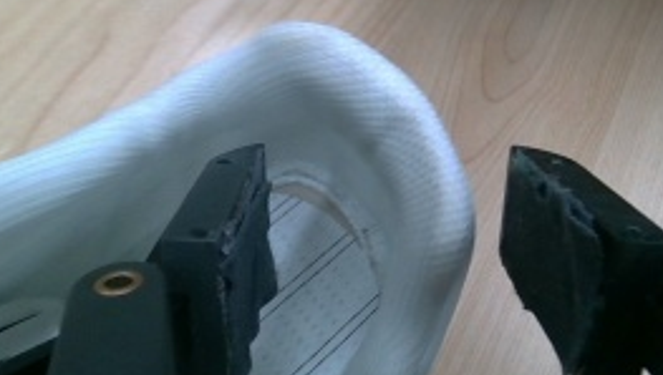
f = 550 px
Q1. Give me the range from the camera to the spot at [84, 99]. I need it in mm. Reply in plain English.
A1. As far as I can tell, the spot at [84, 99] is 179 millimeters from the camera.

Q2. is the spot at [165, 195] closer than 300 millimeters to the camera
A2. yep

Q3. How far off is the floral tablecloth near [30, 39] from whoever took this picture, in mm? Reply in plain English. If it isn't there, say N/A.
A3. N/A

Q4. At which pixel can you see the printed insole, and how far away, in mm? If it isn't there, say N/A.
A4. [328, 295], 169 millimeters

